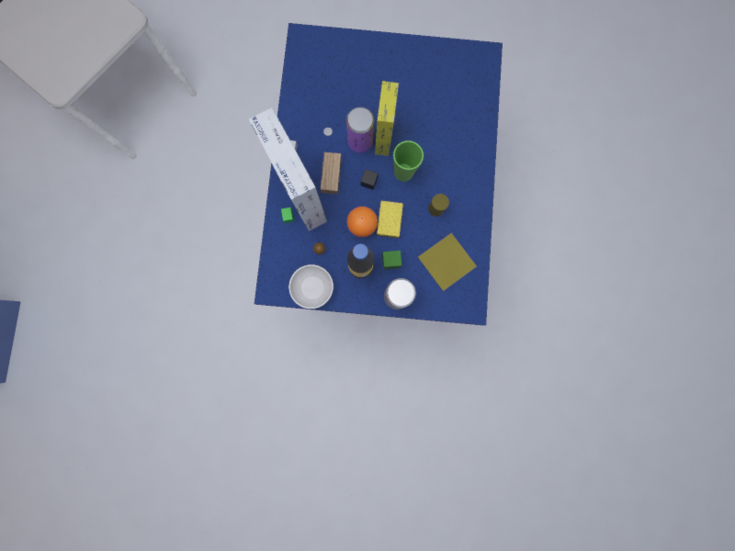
Query: The cylinder at (438, 205) is how far from the camera?
Result: 41.1 in
Query: So how far away from us is the spot at (464, 134) in this picture?
Result: 44.4 in
Query: What is the depth value of the can at (360, 129)?
Result: 39.3 in
Query: In this photo, does the box at (288, 167) lie less than 48 in from the point the shot was taken from? (Y/N)
Result: Y
Query: Say the depth of the spot at (313, 190).
Result: 32.9 in
Query: From this vantage point, how far off is the spot at (315, 249)?
Result: 41.7 in
Query: distance camera the bowl at (310, 286)
Result: 42.2 in
